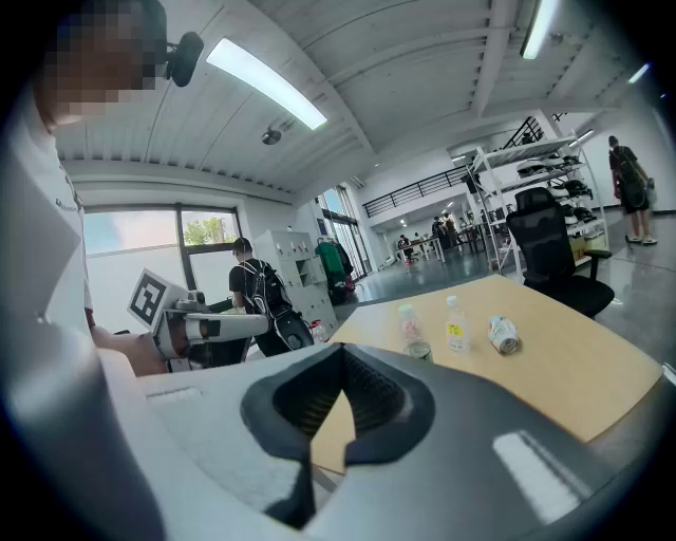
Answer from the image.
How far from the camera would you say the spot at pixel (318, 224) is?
It's 4064 millimetres away.
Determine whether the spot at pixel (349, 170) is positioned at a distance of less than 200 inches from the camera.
yes
